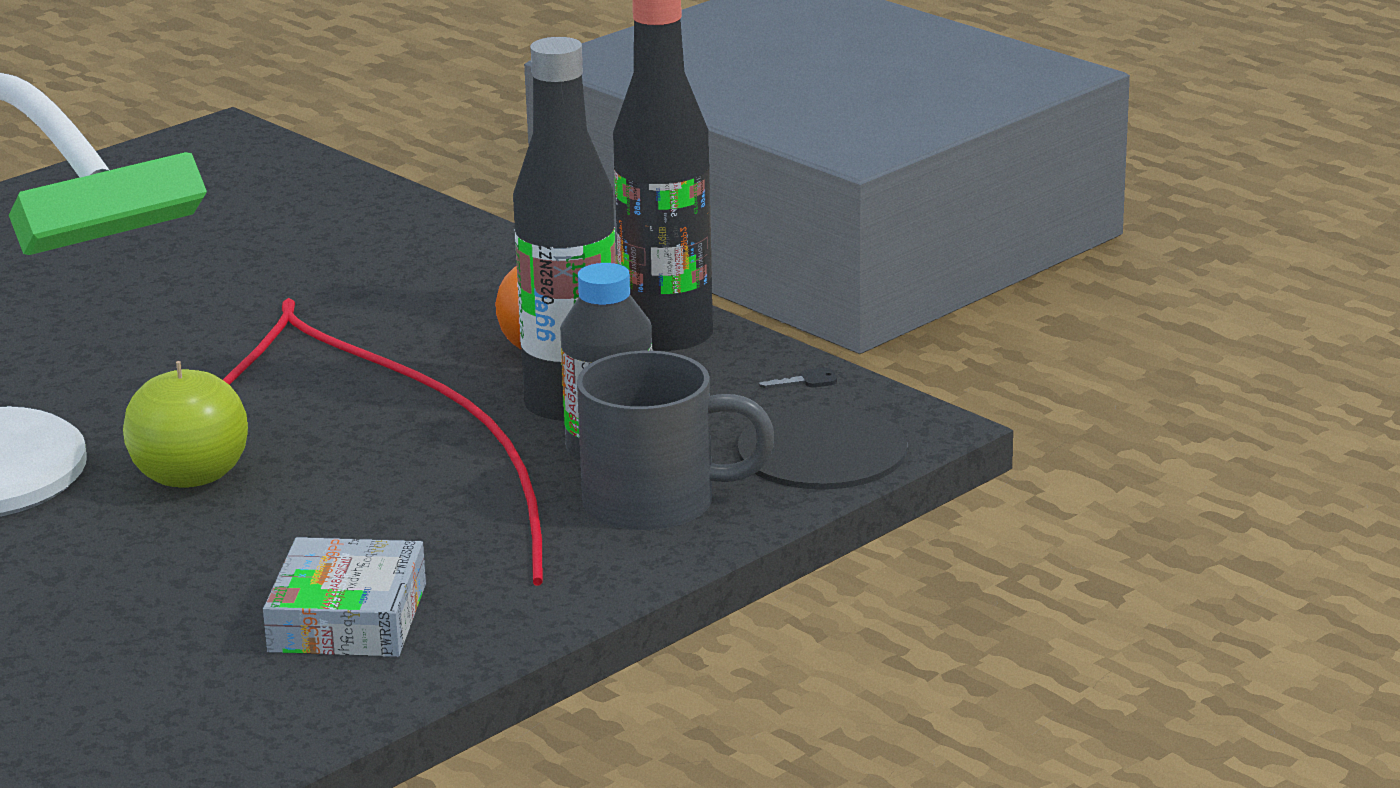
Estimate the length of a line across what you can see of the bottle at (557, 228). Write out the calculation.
Physical span ≈ 5.9 cm
Endpoints: (515, 231), (614, 226)
Span in pixels = √((614 - 515)² + (231 - 226)²) = 99 px
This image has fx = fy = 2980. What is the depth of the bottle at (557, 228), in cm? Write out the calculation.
Depth = focal length × physical span / span in pixels = 2980 × 5.9 / 99 = 177.6 cm
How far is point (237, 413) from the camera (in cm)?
173.3
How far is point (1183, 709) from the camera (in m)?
2.668
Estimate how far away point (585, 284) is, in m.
1.730
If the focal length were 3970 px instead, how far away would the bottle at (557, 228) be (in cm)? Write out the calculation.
Depth = focal length × physical span / span in pixels = 3970 × 5.9 / 99 = 236.6 cm
